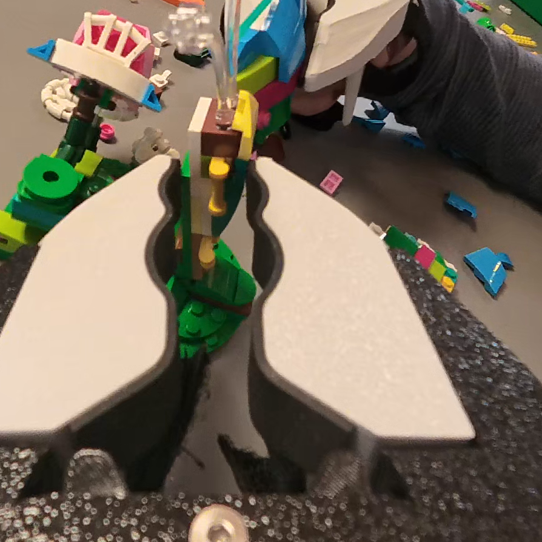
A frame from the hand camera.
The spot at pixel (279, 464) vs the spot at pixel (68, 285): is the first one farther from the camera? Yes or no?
Yes
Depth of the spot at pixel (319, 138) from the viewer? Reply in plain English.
Maybe 29.1 cm.
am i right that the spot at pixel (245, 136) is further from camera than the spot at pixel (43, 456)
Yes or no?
Yes
